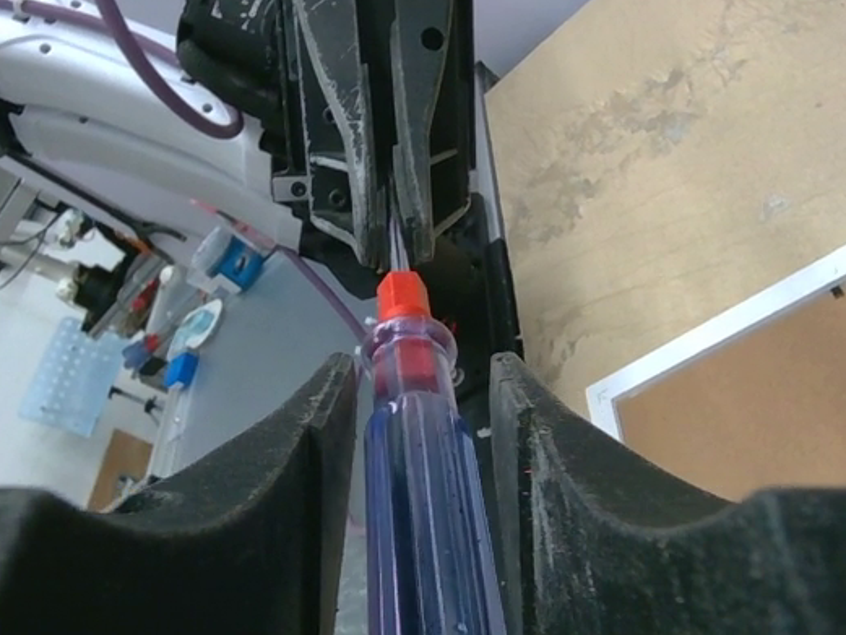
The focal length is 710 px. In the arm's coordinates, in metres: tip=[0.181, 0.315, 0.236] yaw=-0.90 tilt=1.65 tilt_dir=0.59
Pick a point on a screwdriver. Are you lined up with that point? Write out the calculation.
Screwdriver: at (439, 629)
Spot straight below the gripper: (423, 364)
Error right in the picture ≈ 0.011 m
Error up in the picture ≈ -0.059 m
Picture right, in the arm's axes = (cos(yaw), sin(yaw)) = (cos(-0.90), sin(-0.90)) = (0.622, -0.783)
Picture up, in the arm's axes = (-sin(yaw), cos(yaw)) = (0.783, 0.622)
Move = error right * picture right + error up * picture up = 0.011 * (0.622, -0.783) + (-0.059) * (0.783, 0.622) = (-0.039, -0.045) m
Target = tip + move = (0.181, 0.315) + (-0.039, -0.045) = (0.142, 0.270) m
Distance to move = sqrt((-0.039)^2 + (-0.045)^2) = 0.060 m
Lined up (within 0.02 m)? 0.060 >= 0.02, so no
